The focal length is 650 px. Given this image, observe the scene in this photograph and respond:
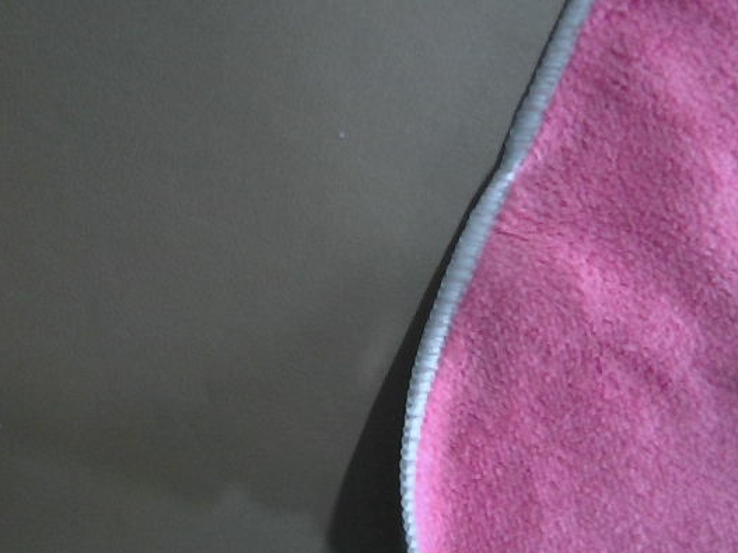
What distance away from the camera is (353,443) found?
0.561ft

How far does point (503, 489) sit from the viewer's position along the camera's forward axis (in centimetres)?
17.2

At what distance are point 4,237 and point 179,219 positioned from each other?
4.2 cm

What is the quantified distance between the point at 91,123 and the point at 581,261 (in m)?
0.128

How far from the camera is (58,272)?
161mm

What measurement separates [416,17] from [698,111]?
77 mm

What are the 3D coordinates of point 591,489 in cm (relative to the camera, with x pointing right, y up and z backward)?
(6.0, -5.7, -17.5)

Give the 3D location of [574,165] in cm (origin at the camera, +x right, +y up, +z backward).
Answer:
(5.4, 2.9, -16.9)

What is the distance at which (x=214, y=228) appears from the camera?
164 millimetres

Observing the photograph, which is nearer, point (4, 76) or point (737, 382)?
point (4, 76)

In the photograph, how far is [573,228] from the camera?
170mm

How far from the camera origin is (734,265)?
173 millimetres

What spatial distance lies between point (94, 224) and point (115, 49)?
4.3 centimetres

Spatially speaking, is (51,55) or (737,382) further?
(737,382)

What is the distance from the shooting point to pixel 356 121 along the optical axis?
16.5 cm

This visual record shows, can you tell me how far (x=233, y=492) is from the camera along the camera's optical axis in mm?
169

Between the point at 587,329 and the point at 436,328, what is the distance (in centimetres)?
4.0

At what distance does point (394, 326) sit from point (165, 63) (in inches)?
3.42

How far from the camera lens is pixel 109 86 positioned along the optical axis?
0.159 meters

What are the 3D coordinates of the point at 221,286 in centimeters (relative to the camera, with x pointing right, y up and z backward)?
(-3.7, -0.2, -16.5)
